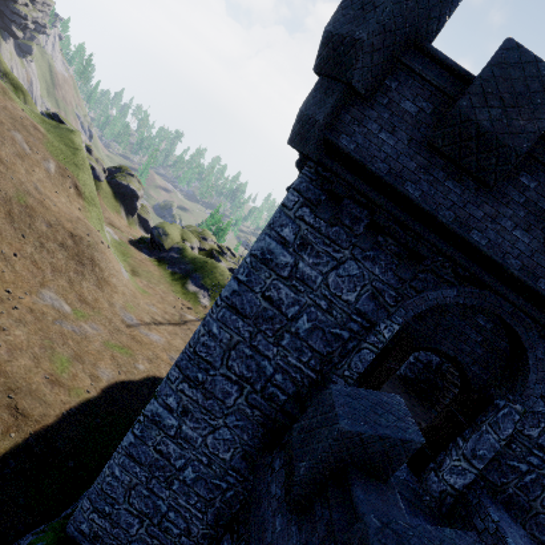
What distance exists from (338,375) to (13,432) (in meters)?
13.9

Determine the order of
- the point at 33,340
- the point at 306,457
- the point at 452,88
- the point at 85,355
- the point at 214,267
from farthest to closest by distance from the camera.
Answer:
1. the point at 214,267
2. the point at 85,355
3. the point at 33,340
4. the point at 452,88
5. the point at 306,457

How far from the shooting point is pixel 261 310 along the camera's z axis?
9.41 m

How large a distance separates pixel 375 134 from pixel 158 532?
10.9 metres

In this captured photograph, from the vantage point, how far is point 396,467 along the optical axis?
246 inches

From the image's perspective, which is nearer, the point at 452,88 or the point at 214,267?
the point at 452,88

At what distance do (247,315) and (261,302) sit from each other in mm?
440

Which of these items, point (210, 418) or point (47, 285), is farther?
point (47, 285)

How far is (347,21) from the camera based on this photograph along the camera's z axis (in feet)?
26.3

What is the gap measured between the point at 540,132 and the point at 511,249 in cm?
194

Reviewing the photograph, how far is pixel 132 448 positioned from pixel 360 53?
1003 cm

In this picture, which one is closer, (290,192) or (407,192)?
(407,192)

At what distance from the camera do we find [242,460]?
9.88 meters

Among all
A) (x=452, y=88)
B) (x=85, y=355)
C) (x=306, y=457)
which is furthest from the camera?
(x=85, y=355)

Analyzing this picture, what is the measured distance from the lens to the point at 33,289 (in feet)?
80.0

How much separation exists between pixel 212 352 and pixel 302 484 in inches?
165

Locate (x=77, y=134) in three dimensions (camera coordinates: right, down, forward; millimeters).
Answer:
(-18561, -12772, 42542)

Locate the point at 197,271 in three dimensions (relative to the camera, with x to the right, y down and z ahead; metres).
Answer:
(-7.72, 0.18, 44.07)

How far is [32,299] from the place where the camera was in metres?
23.6

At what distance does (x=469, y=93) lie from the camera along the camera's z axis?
287 inches

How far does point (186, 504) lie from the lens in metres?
10.3

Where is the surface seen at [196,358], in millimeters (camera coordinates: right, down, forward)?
(-1805, 2063, 9855)

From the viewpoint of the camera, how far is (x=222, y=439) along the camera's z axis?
9.94 metres
